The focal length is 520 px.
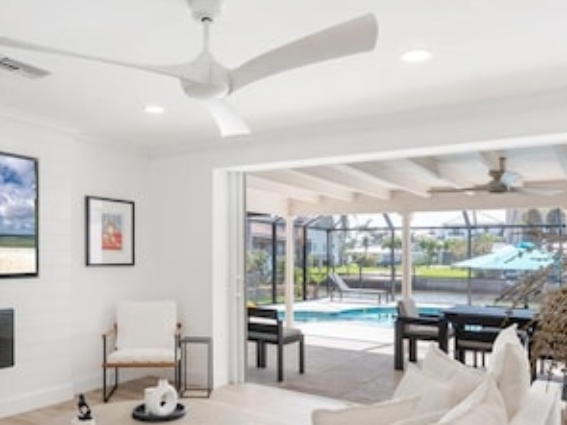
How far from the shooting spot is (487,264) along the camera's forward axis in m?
7.13

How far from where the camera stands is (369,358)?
6432 mm

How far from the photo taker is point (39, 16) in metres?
2.57

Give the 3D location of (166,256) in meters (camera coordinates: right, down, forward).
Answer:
(-1.25, 0.49, 5.43)

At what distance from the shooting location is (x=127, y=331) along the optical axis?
4788 mm

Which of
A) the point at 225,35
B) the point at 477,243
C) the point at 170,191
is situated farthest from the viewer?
the point at 477,243

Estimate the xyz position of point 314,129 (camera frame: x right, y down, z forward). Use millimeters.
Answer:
(258, -700, 4619)

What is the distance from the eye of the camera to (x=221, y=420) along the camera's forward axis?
105 inches

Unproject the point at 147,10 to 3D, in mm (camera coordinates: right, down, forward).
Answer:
(-640, -924, 2491)

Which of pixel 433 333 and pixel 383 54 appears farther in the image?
pixel 433 333

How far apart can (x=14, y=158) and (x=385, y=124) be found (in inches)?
120

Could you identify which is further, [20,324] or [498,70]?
[20,324]

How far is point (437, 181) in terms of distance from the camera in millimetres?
7383

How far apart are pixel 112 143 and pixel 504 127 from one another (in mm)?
3550

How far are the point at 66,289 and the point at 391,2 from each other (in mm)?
3629

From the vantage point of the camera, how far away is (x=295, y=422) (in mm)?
3934

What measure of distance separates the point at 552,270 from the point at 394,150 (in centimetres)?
289

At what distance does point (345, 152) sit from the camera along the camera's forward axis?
4459 mm

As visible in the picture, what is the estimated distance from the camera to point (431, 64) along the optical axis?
10.5 feet

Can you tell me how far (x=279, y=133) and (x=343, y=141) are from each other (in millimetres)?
642

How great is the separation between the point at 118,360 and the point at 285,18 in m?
3.12

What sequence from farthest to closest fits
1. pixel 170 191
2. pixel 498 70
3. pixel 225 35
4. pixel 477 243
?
pixel 477 243, pixel 170 191, pixel 498 70, pixel 225 35

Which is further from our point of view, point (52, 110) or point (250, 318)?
point (250, 318)
